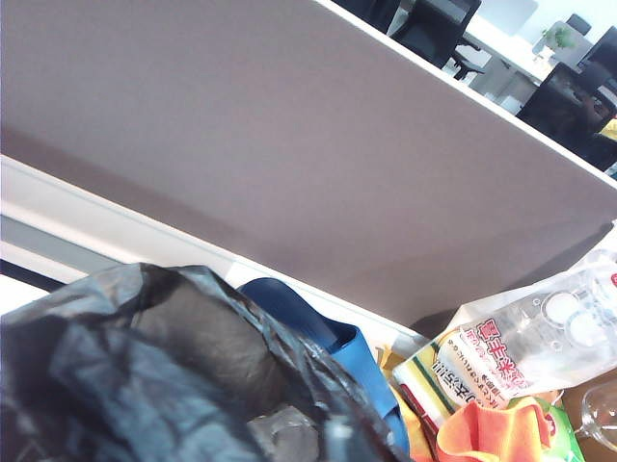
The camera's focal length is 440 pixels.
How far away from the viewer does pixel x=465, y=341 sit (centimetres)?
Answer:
52.4 centimetres.
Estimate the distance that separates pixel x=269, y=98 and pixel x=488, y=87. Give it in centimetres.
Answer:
354.2 centimetres.
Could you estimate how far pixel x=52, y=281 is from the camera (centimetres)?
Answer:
46.5 centimetres.
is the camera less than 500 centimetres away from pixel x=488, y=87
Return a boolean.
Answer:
True
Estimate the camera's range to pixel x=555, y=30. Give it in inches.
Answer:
142.9 inches.
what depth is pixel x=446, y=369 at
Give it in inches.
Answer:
20.5 inches.
